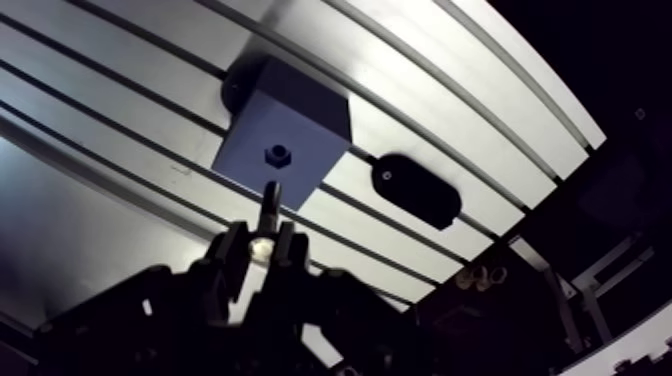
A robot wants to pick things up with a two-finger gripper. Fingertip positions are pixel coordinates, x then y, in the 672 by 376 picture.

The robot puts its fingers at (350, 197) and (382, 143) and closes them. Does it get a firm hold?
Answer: No

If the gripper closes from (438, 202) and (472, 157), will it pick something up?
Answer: No

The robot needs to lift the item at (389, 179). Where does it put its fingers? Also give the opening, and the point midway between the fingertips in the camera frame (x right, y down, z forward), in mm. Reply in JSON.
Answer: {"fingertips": [[391, 210], [460, 178]], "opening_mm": 75, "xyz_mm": [90, -4, 362]}

